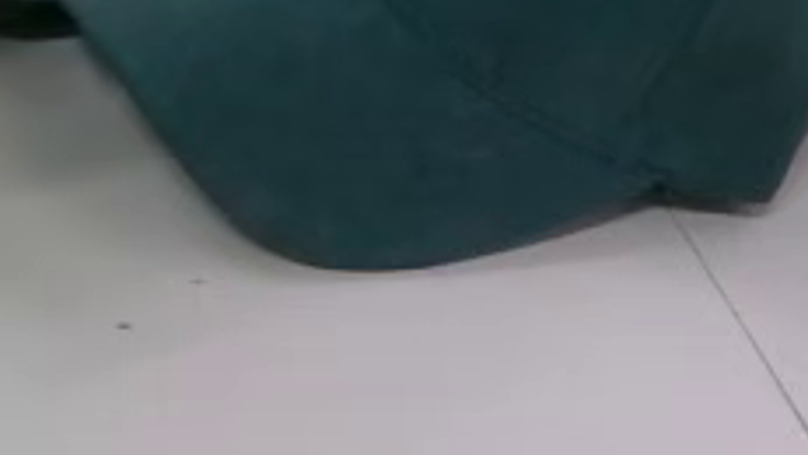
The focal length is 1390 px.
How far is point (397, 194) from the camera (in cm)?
37.7
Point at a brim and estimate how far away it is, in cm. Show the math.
Position in the image: (323, 124)
Edges: (236, 226), (403, 33)
Span in pixels = sqrt((403 - 236)^2 + (226 - 33)^2) = 255 px
Physical span ≈ 7.1 cm
Distance from the camera = focal length * physical span / span in pixels = 1390 * 7.1 / 255 = 38.7 cm
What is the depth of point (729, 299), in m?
0.417
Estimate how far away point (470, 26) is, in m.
0.378
